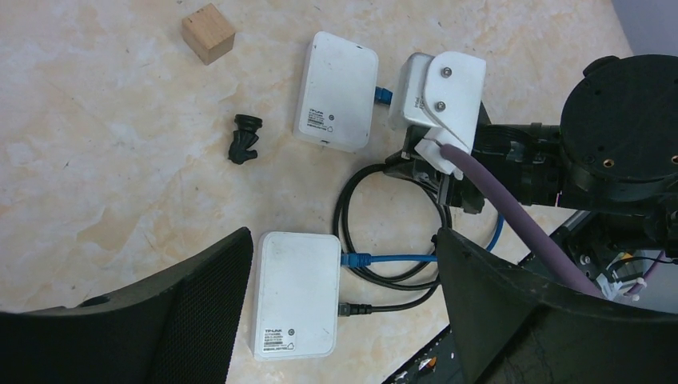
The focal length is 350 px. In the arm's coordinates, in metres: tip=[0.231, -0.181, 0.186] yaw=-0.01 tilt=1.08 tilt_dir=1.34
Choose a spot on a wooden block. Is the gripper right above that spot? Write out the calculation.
Wooden block: pixel (208, 32)
Going straight down, the gripper lands at: (275, 244)
Error right in the image ≈ -0.064 m
Error up in the image ≈ 0.166 m
Image right, in the arm's axes = (cos(yaw), sin(yaw)) = (cos(-0.01), sin(-0.01)) = (1.000, -0.010)
Image up, in the arm's axes = (-sin(yaw), cos(yaw)) = (0.010, 1.000)
Move = error right × image right + error up × image up = -0.064 × (1.000, -0.010) + 0.166 × (0.010, 1.000) = (-0.062, 0.167) m
Target = tip + move = (0.231, -0.181) + (-0.062, 0.167) = (0.169, -0.014) m
Distance to move = √((-0.062)² + 0.167²) = 0.178 m
Lined up (within 0.02 m)? 0.178 ≥ 0.02, so no
